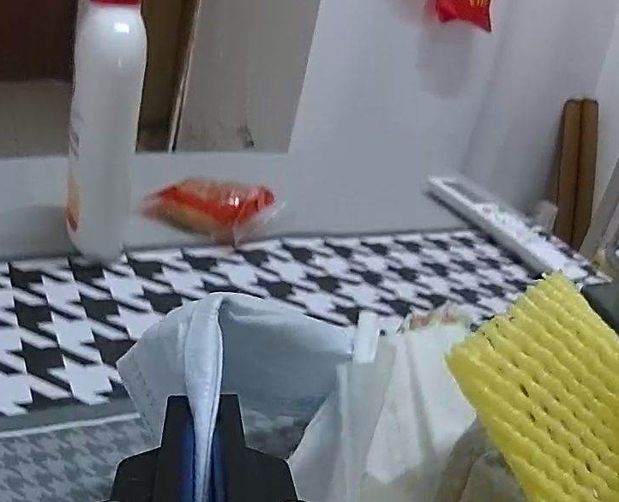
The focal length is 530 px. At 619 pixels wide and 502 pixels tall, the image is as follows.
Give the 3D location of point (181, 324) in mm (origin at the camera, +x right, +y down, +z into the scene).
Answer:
(-30, 17, 122)

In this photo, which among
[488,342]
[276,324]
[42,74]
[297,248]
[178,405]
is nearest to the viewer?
[178,405]

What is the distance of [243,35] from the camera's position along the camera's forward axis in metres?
1.618

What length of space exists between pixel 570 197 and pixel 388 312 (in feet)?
7.336

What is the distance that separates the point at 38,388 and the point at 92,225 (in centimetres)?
11.0

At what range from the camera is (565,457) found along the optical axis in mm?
143

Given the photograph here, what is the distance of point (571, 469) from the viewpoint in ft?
0.465

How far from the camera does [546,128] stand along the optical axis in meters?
2.068

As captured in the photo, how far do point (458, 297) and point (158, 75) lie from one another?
2.606 meters

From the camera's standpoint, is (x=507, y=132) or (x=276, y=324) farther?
(x=507, y=132)

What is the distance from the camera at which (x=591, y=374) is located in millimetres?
156

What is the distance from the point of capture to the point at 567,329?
16.6 cm

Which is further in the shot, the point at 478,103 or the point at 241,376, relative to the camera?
the point at 478,103

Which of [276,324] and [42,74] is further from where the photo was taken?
[42,74]

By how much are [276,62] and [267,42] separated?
9.6 centimetres

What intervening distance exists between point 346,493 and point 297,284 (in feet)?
0.633

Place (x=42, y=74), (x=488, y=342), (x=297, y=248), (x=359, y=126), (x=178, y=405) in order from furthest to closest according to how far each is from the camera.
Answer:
(x=42, y=74) → (x=359, y=126) → (x=297, y=248) → (x=488, y=342) → (x=178, y=405)

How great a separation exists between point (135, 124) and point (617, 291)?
0.444 meters

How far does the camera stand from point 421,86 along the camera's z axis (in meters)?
1.582

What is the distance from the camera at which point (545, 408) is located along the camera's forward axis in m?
0.154

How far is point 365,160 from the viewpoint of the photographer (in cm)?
59.1

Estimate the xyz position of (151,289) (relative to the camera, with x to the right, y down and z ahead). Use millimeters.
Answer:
(-88, 21, 286)

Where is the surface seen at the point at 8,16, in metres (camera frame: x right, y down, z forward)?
(-1.949, -1.639, 2.893)
